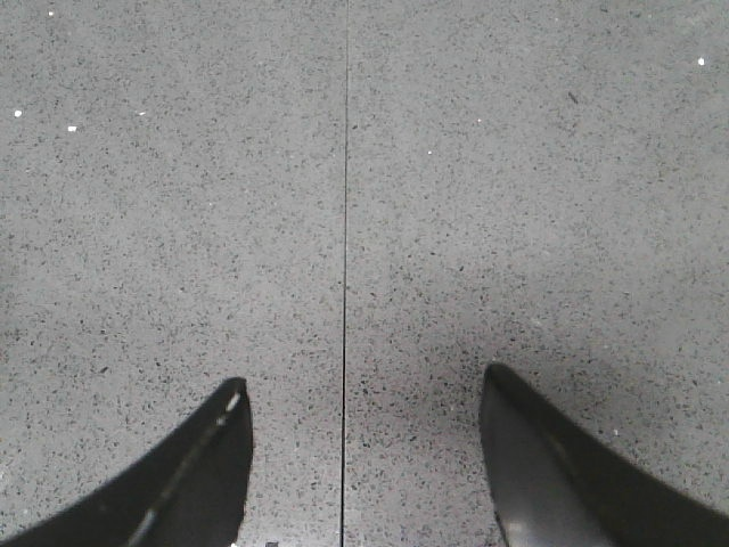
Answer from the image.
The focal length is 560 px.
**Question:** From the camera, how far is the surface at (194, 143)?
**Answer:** roughly 41.8 cm

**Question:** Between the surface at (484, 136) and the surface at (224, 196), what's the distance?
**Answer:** roughly 19.4 cm

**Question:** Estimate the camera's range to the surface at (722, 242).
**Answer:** roughly 38.0 cm

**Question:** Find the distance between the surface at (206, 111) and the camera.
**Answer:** roughly 42.8 cm

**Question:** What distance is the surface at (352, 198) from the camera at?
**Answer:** roughly 39.9 cm

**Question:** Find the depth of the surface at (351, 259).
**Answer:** roughly 38.4 cm

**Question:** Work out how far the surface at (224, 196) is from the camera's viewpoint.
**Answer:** roughly 40.2 cm

